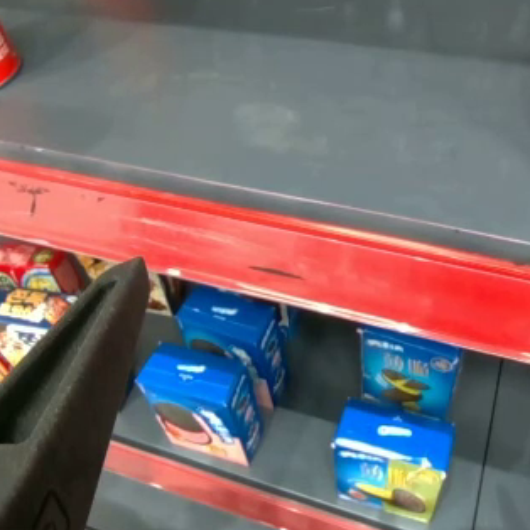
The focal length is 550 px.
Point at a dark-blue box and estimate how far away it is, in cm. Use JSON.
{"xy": [392, 444], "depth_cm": 49.5}
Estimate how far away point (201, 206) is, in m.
0.268
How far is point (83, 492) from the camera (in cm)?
8.7
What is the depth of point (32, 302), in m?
0.591
